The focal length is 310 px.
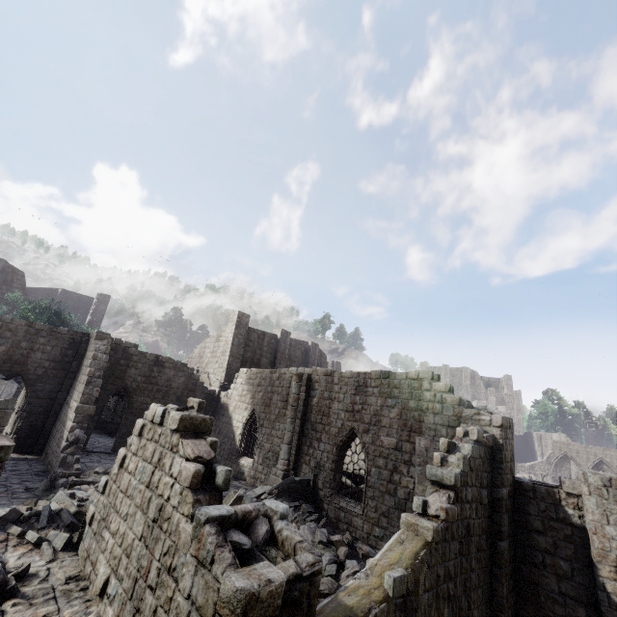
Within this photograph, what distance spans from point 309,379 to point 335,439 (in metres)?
3.65

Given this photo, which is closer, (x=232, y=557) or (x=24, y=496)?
(x=232, y=557)

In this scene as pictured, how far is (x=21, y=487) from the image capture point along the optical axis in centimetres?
1199

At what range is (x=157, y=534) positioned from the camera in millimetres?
5652

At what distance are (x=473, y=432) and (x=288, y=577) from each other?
7.96 metres

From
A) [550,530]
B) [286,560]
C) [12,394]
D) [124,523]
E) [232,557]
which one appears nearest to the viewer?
[232,557]

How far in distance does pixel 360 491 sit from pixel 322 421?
9415mm

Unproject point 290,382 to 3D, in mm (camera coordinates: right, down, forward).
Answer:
(-1092, 4516, 18891)

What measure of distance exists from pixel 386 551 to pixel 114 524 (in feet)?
20.4

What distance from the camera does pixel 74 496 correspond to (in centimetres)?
1006

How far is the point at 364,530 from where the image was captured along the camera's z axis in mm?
12609

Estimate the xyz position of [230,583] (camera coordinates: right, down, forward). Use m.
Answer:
(-0.89, 3.15, 3.54)

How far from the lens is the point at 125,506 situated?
6977mm

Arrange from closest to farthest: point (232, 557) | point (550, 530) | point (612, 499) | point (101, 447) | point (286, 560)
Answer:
point (232, 557), point (286, 560), point (612, 499), point (550, 530), point (101, 447)

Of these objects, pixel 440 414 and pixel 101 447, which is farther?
pixel 101 447

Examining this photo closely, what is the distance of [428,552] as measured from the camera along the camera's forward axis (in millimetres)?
7055

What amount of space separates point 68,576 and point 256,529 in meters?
6.01

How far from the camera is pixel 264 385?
20594 millimetres

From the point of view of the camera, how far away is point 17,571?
678 centimetres

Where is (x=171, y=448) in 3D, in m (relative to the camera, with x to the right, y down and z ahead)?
(-2.86, 2.92, 6.43)

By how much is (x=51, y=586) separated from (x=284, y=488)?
8.74 metres

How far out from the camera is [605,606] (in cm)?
837

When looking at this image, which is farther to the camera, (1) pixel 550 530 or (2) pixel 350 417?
(2) pixel 350 417
